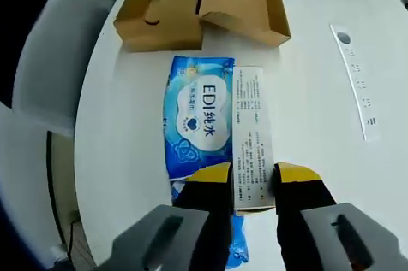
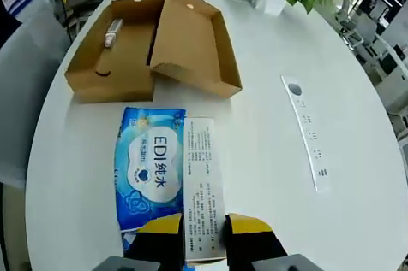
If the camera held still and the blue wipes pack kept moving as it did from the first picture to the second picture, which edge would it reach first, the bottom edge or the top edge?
The bottom edge

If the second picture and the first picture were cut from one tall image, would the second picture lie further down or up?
Up

